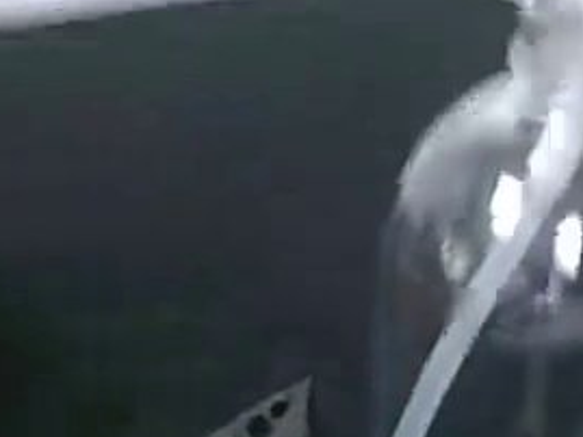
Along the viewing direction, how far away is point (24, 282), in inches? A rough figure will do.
Approximately 10 inches
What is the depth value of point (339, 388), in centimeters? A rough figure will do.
Approximately 20 centimeters
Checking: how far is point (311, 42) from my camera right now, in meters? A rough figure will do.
Approximately 0.39 meters
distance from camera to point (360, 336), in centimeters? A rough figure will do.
Approximately 22 centimeters
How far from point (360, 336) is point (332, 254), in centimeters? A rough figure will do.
Approximately 4 centimeters
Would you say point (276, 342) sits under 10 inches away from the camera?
Yes
